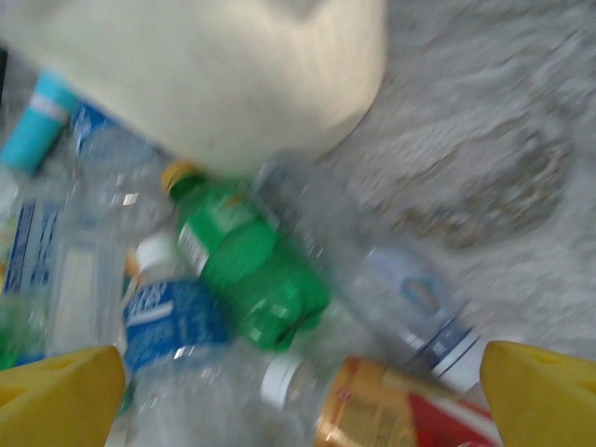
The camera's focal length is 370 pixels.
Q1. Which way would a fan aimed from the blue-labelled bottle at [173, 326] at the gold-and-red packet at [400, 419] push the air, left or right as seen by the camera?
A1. right

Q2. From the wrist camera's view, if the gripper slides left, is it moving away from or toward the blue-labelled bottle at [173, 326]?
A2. toward

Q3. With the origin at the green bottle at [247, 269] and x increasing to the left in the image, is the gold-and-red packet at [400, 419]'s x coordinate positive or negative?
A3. negative

